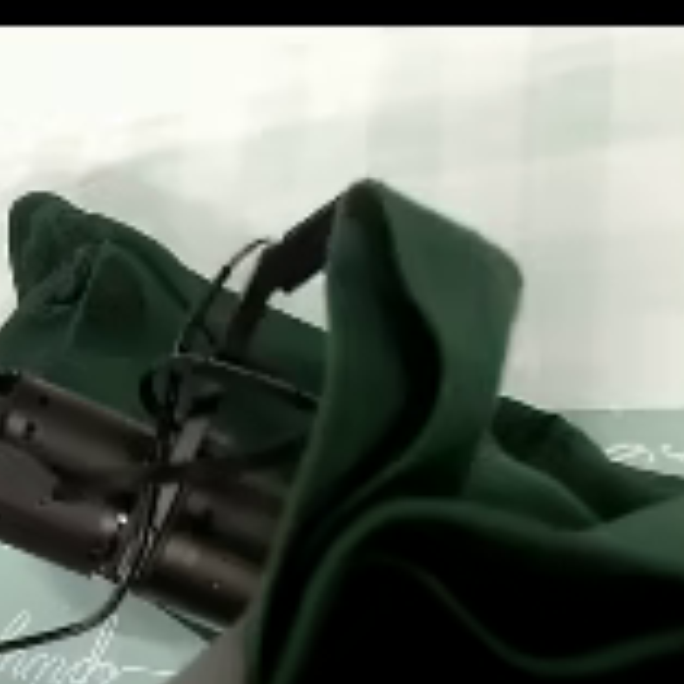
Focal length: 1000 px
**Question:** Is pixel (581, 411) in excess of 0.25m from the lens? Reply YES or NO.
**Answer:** YES.

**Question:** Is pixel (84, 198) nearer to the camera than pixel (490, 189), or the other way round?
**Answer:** Pixel (490, 189).

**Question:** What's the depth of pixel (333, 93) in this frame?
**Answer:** 0.527m.

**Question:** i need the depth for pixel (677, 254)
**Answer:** 0.430m.

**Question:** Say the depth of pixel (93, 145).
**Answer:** 0.595m.

